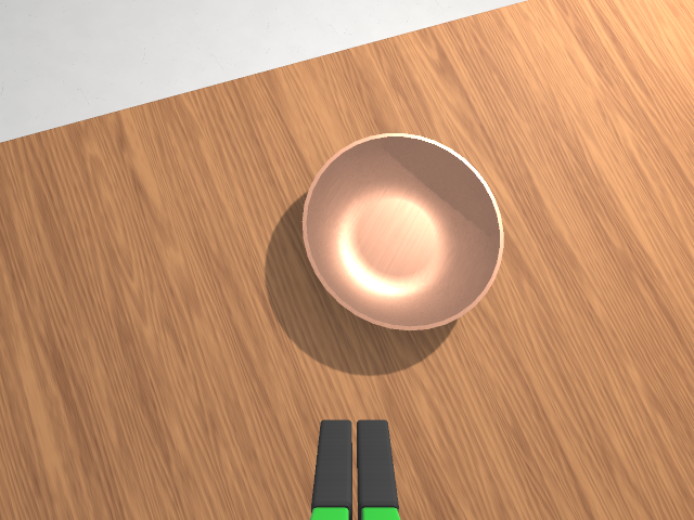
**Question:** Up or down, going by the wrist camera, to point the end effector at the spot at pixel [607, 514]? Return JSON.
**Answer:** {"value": "down"}

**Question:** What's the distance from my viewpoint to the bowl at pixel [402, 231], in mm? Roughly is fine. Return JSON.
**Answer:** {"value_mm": 352}

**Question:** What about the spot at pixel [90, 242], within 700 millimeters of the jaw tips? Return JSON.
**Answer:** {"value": true}

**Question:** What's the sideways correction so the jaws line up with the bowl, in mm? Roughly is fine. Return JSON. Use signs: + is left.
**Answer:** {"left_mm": -41}

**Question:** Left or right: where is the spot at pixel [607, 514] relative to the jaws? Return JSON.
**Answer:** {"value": "right"}

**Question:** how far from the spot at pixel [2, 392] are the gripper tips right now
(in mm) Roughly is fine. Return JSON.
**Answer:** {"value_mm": 302}

